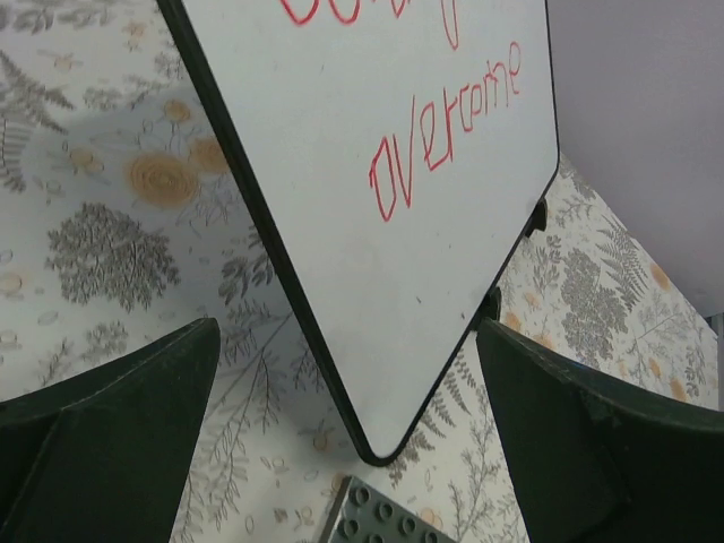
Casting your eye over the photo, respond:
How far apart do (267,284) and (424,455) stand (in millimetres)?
143

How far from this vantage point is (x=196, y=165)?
0.912 feet

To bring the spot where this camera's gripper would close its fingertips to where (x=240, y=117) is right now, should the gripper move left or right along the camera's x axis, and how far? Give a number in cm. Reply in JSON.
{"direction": "left", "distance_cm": 3.5}

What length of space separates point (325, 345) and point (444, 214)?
12.3 centimetres

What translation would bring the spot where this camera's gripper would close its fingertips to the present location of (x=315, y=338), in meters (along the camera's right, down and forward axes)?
(-0.014, 0.008, 0.032)

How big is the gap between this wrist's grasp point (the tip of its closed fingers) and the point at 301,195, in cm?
5.6

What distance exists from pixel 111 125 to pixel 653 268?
0.647m

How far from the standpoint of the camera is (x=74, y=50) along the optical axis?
0.881 feet

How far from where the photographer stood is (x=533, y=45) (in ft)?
1.284

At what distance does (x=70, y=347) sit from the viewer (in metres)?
0.199

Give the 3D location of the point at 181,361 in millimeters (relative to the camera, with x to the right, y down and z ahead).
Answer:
(-47, 23, 121)

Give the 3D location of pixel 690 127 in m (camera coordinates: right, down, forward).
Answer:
(0.427, -0.188, 0.554)

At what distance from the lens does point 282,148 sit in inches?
6.30

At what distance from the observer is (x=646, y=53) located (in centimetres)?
54.1

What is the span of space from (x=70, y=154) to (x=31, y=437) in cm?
22.2

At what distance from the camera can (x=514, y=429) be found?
0.119 m

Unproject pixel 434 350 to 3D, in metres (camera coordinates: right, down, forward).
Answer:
(0.049, 0.045, 0.268)

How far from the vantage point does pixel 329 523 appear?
0.723 feet

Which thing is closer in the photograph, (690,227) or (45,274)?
(45,274)

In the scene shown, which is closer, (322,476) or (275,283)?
(322,476)

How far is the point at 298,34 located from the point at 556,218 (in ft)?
1.398

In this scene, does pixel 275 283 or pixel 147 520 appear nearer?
pixel 147 520

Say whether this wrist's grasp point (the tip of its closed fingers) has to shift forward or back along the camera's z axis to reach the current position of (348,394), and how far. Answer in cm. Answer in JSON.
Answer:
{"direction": "forward", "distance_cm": 5.1}

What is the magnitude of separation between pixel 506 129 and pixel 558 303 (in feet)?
0.596

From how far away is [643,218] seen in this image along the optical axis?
0.638 meters

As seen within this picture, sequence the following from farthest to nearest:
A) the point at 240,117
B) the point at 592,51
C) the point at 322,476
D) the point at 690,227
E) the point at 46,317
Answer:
1. the point at 690,227
2. the point at 592,51
3. the point at 322,476
4. the point at 46,317
5. the point at 240,117

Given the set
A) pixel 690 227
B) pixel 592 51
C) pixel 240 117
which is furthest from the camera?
pixel 690 227
